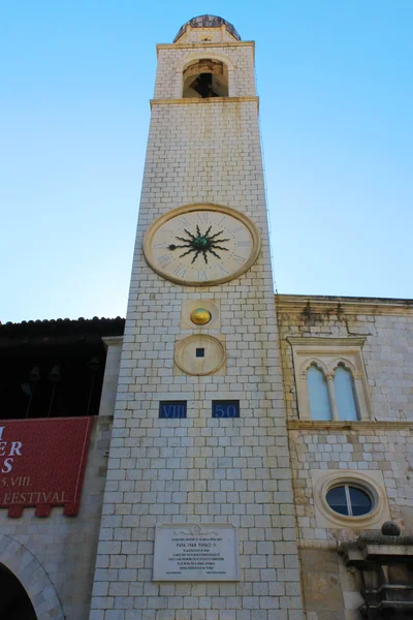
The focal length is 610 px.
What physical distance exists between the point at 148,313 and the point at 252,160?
516cm

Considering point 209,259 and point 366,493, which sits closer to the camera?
point 366,493

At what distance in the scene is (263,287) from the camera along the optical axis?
1220 cm

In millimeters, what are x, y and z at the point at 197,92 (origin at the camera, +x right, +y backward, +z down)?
(-274, -19000, -6774)

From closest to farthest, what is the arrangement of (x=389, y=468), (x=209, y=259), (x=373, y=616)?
(x=373, y=616)
(x=389, y=468)
(x=209, y=259)

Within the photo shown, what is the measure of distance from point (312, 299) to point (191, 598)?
6.22 meters

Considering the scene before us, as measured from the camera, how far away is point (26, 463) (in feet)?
34.6

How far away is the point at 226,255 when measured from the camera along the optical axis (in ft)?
41.9

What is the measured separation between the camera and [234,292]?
39.8ft

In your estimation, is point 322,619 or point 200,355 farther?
point 200,355

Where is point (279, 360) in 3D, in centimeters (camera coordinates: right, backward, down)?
(131, -1098, 90)

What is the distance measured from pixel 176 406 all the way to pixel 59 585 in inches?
130

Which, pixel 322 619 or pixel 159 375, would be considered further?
pixel 159 375

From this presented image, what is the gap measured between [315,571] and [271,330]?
4.26 m

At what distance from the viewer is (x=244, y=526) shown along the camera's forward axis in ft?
29.9

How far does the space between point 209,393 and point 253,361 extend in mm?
1040

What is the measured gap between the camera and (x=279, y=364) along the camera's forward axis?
35.9ft

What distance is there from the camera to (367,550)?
8844 mm

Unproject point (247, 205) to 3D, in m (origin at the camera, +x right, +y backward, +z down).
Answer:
(0.92, -13.73, -2.36)

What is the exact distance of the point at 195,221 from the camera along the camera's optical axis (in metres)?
13.5

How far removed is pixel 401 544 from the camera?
29.2 ft

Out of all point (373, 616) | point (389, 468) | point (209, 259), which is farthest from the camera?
point (209, 259)

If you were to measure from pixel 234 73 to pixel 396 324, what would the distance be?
930 cm
